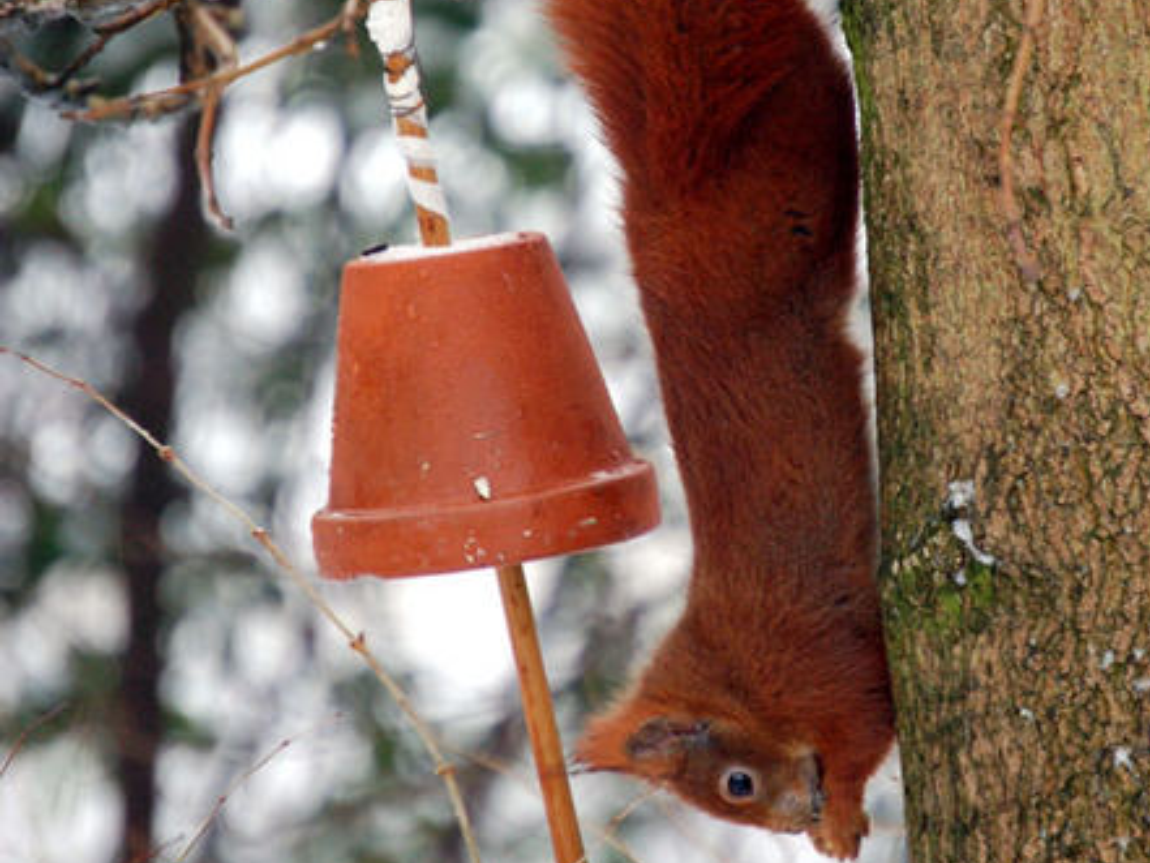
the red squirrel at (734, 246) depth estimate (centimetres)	83
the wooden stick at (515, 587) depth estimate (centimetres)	78
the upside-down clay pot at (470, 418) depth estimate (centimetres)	77
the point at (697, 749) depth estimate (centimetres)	88
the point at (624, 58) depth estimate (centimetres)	83
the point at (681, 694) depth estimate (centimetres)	89
